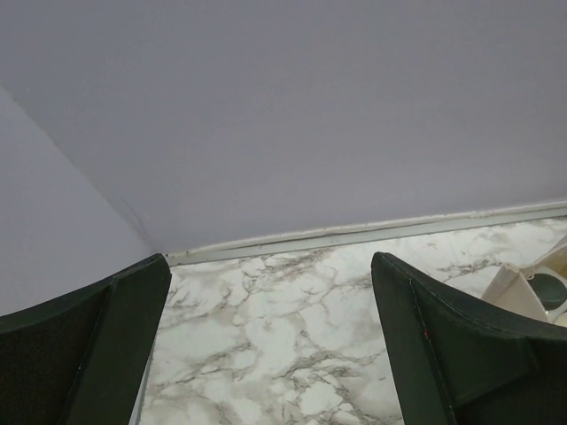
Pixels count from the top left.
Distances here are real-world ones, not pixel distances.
Operator: how far away is the spot at pixel <100, 187> from the spot at pixel <486, 87>
Use a full sentence.
Robot: The estimated distance from the spot at pixel <100, 187> to the spot at pixel <486, 87> is 58.2 cm.
Operator: Which is closest to the camera between the spot at pixel <100, 187> and the spot at pixel <80, 88>? Use a full sentence.
Robot: Looking at the spot at pixel <100, 187> and the spot at pixel <80, 88>, what sits nearer the lens is the spot at pixel <80, 88>.
Operator: Give the depth of the spot at pixel <87, 73> relative to the camera. Use a full sentence.
Robot: In camera coordinates, the spot at pixel <87, 73> has a depth of 41.3 cm.
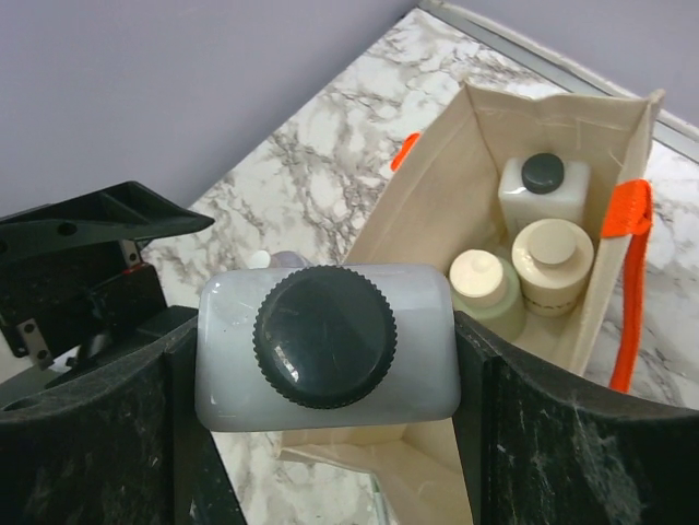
Operator: how far away is the spot at pixel <441, 454> from the spot at pixel <481, 492>
Use a full sentence.
Robot: The estimated distance from the spot at pixel <441, 454> to the spot at pixel <481, 492> is 41.8 cm.
Operator: Which is closest to the camera between the spot at pixel <133, 206> and the spot at pixel <301, 62>? Use a full sentence.
Robot: Looking at the spot at pixel <133, 206> and the spot at pixel <301, 62>, what sits nearer the lens is the spot at pixel <133, 206>.
Operator: Give the depth of the spot at pixel <137, 290> relative to the camera. Use a full sentence.
Robot: In camera coordinates, the spot at pixel <137, 290> has a depth of 31.5 cm.
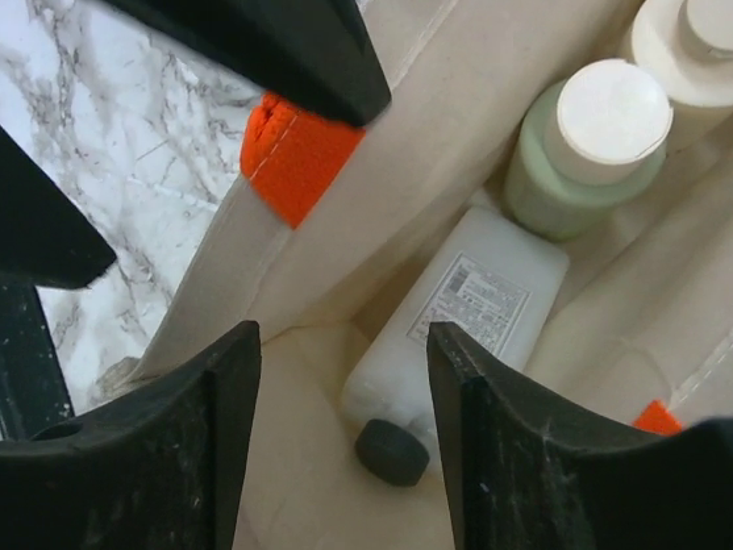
Operator: how far away is the spot at pixel <4, 228> from the spot at pixel <565, 53>
Use a full sentence.
Robot: The estimated distance from the spot at pixel <4, 228> to the spot at pixel <565, 53> is 24.0 cm.
Operator: Which is closest to the camera between the spot at pixel <565, 53> and the spot at pixel <104, 51>? Use a full sentence.
Robot: Looking at the spot at pixel <565, 53> and the spot at pixel <104, 51>, what sits nearer the lens is the spot at pixel <565, 53>.
Operator: Give the depth of the spot at pixel <628, 291> relative to the camera. Use a full sentence.
Robot: In camera coordinates, the spot at pixel <628, 291> has a depth of 28.0 cm.
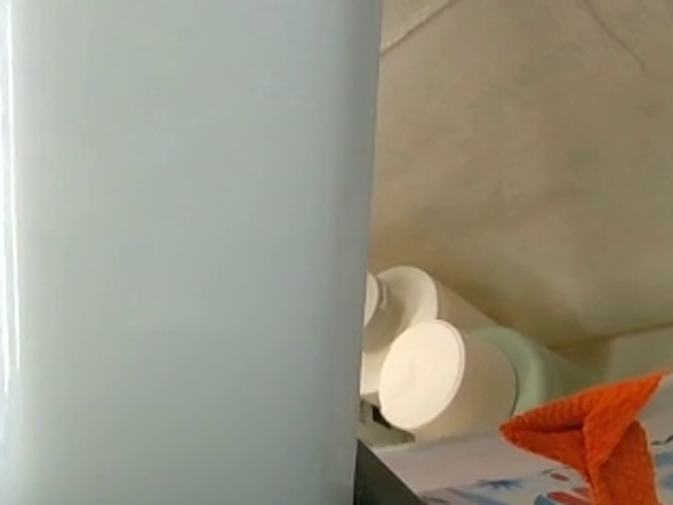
Operator: how far away is the spot at pixel <216, 429> from the spot at pixel <237, 356>
Use a full sentence.
Robot: The estimated distance from the spot at pixel <216, 429> to the spot at pixel <237, 356> is 0.9 cm.
Operator: Which is closest to the camera between the spot at pixel <18, 156> and the spot at pixel <461, 391>? Use a full sentence.
Robot: Looking at the spot at pixel <18, 156> and the spot at pixel <461, 391>, what sits nearer the lens is the spot at pixel <18, 156>.
Operator: Give the depth of the spot at pixel <216, 429> relative to the camera. Use a full sentence.
Robot: In camera coordinates, the spot at pixel <216, 429> has a depth of 9.2 cm.
